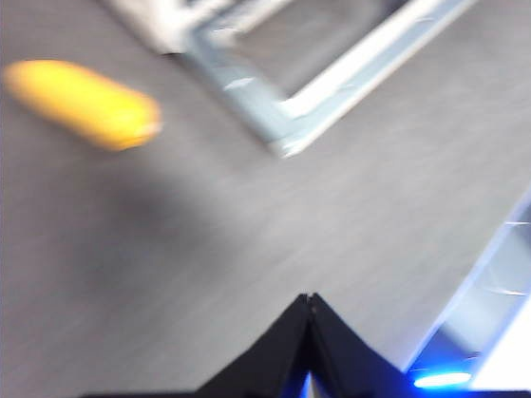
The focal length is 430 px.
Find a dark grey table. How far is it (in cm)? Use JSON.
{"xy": [188, 250], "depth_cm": 38.4}
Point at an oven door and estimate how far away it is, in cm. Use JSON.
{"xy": [283, 135], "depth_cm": 38.1}
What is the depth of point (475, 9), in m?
0.519
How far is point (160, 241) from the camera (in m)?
0.383
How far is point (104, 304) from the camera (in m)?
0.360
